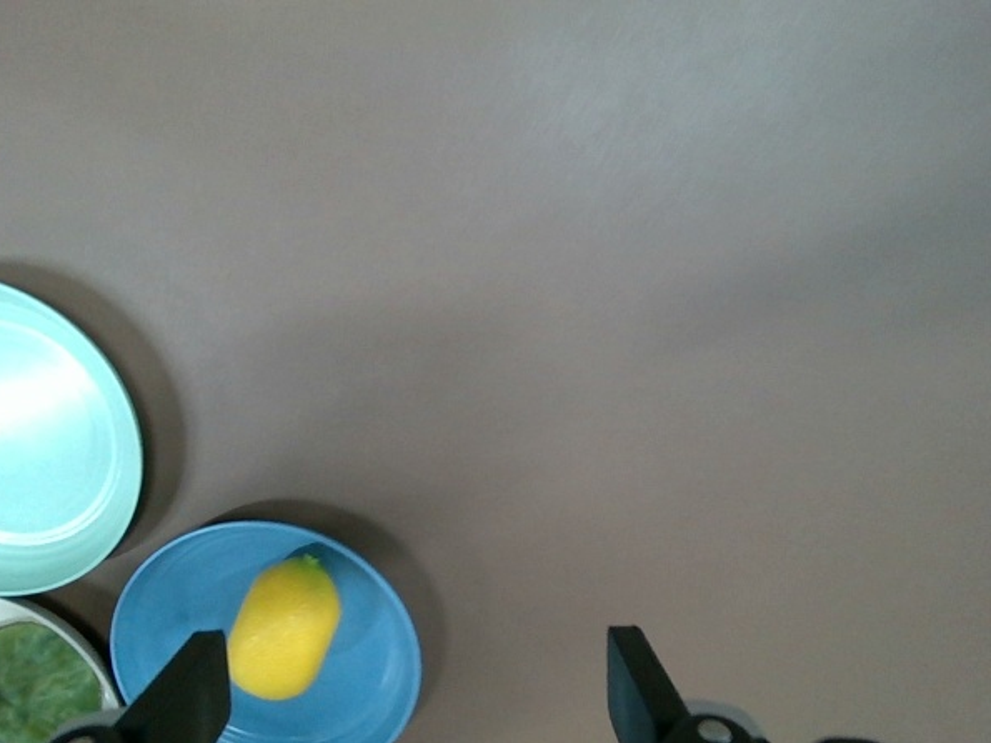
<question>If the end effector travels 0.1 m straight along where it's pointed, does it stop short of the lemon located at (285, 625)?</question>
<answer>Yes</answer>
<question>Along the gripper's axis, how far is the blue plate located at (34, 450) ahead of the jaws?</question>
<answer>0.233 m</answer>
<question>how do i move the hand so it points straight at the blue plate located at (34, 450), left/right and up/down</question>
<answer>Left 0.250 m / up 0.003 m</answer>
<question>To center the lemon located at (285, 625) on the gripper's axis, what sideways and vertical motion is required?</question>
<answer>Left 0.089 m / down 0.092 m</answer>
